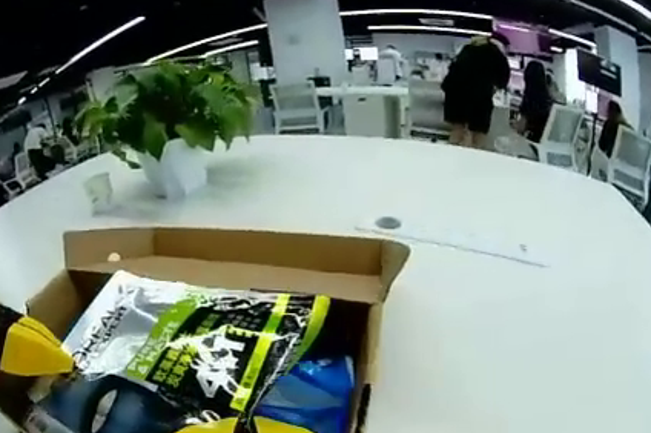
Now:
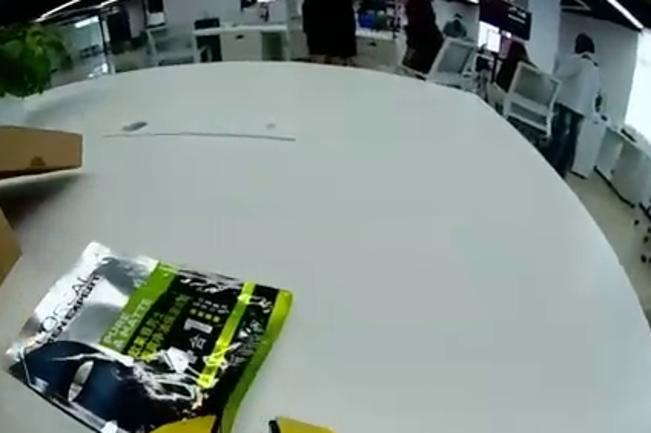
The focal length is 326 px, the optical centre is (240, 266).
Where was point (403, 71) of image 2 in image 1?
[516, 139]
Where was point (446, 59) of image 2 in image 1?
[555, 128]
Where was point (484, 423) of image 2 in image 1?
out of view
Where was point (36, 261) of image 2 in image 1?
[397, 404]
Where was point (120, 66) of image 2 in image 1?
hidden
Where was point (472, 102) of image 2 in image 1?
[614, 198]
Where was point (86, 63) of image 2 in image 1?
hidden
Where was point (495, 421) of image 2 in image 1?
out of view
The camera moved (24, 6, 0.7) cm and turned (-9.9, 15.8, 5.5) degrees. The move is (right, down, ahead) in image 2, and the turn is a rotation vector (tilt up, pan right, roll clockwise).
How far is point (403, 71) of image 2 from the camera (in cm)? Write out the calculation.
In image 1: (516, 139)
Lens distortion: too large to triangulate
Depth by eye ≈ 195.7 cm
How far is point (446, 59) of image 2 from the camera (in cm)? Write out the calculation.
In image 1: (555, 128)
Lens distortion: too large to triangulate
Depth by eye ≈ 152.2 cm
